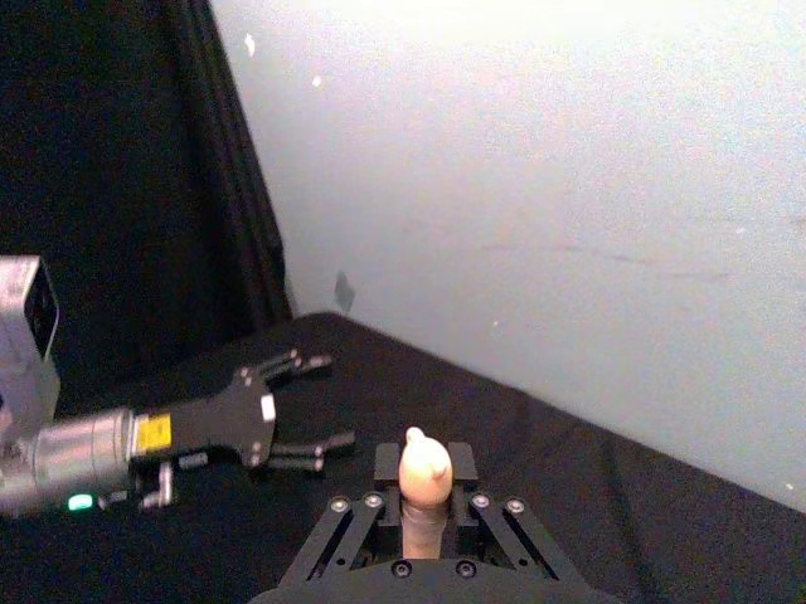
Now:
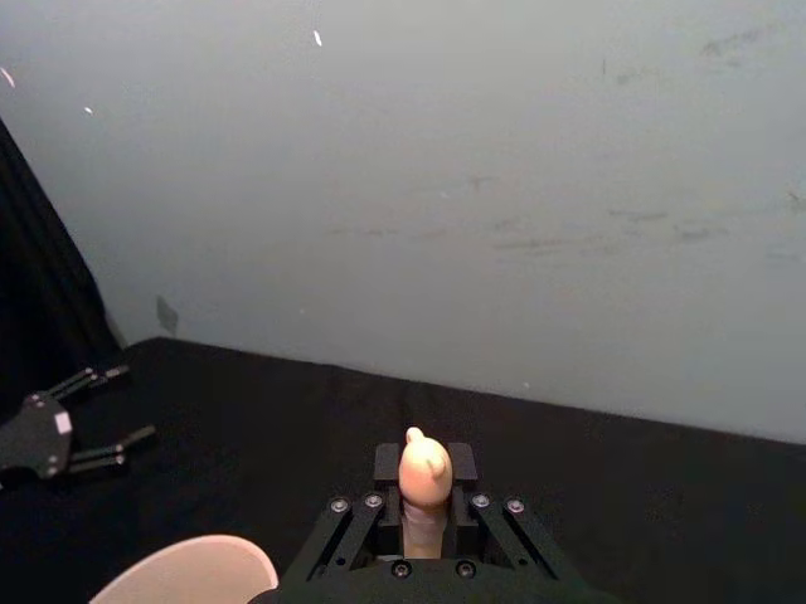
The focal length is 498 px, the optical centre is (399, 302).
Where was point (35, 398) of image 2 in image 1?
[245, 373]
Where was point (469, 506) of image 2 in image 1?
on the gripper
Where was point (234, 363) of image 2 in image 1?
[408, 359]
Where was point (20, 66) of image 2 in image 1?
[263, 35]
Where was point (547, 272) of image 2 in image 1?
out of view
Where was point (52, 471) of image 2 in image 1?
[255, 460]
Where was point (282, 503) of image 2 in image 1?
hidden
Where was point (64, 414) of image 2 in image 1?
[270, 399]
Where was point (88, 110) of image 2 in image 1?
[316, 81]
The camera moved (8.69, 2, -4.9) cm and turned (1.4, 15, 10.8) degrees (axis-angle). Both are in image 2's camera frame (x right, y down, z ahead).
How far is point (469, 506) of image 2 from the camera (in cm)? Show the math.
Match in image 1: it moves with the camera, so can't triangulate
Depth ≈ 13.6 cm
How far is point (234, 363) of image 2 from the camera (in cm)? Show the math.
Match in image 1: (408, 359)
Lens distortion: small
With the camera's turn undone = (408, 359) rotated by (-1.4, -15, -10.8) degrees = (288, 383)
Disparity in x = 288 − 234 = 54 px
Pixels from centre = 288 − 399 = -111 px
Depth = (focal length × move right − pixels from centre × move ahead) ÷ disparity = (498 × 8.69 − (-111) × (-4.9)) ÷ 54 = (4327.62 − 543.9) ÷ 54 = 3783.72 ÷ 54 = 70.1 cm
